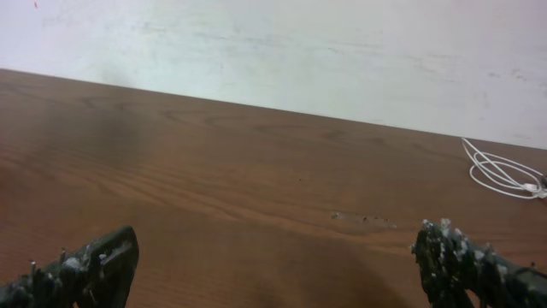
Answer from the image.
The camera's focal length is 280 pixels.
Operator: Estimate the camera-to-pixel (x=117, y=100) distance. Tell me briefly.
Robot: Looking through the camera, pixel (x=117, y=100) is about 0.612 meters away.
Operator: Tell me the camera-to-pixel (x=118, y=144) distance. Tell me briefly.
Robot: From the viewpoint of this photo, pixel (x=118, y=144) is 0.461 meters away.
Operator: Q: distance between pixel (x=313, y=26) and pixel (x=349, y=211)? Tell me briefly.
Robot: Pixel (x=313, y=26) and pixel (x=349, y=211) are 0.362 meters apart.
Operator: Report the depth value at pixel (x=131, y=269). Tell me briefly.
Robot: From where the picture was taken, pixel (x=131, y=269) is about 0.091 meters away.
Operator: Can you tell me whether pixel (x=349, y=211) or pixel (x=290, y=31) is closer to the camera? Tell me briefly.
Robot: Of pixel (x=349, y=211) and pixel (x=290, y=31), the camera is closer to pixel (x=349, y=211).
